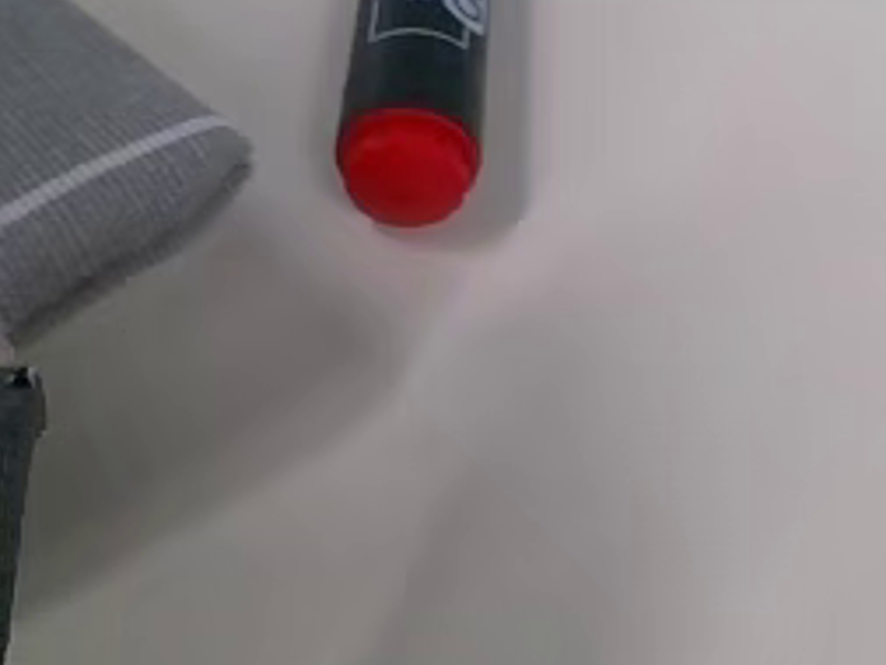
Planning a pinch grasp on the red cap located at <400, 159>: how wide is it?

Around 1.7 cm

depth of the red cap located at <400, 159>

Around 16.9 cm

